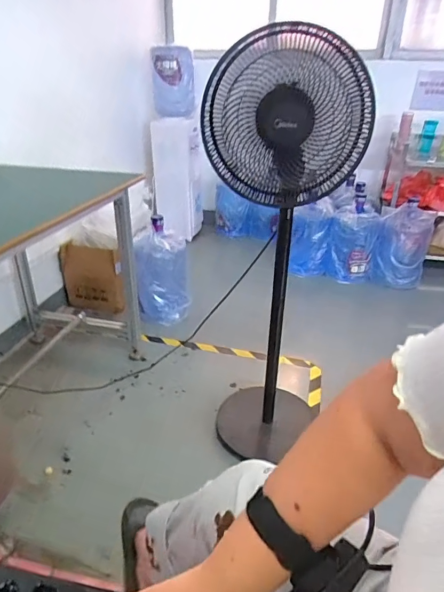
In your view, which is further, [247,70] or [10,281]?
[10,281]

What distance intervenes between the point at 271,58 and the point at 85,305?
5.540 feet

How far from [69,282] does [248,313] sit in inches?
38.96

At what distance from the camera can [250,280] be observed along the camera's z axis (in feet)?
4.799

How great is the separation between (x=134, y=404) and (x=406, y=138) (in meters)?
2.287

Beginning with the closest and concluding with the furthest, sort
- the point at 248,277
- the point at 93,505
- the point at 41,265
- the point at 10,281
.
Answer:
the point at 93,505
the point at 248,277
the point at 10,281
the point at 41,265

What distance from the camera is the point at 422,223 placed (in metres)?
2.265

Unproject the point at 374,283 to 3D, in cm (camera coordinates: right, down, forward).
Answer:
(92.0, -7.5, 248.3)

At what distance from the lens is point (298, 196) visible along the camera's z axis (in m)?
0.950

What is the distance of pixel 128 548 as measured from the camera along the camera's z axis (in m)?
0.853

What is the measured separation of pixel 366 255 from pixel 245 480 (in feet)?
6.516

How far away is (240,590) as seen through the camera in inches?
12.58

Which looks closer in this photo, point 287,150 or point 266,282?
point 287,150

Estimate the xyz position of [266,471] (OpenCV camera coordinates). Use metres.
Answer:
(0.063, 0.252, 0.592)

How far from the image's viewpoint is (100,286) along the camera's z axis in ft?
7.073

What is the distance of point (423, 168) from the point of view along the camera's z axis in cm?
235.7

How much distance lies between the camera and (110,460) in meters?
1.348

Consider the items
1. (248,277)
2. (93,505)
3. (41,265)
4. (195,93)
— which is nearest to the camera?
(93,505)

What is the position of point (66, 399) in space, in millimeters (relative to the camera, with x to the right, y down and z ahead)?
(-558, 372, 1486)

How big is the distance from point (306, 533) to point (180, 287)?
5.513 feet

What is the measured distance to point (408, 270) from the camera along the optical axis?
92.52 inches

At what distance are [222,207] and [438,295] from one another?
1536 millimetres

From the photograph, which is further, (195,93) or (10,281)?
(195,93)
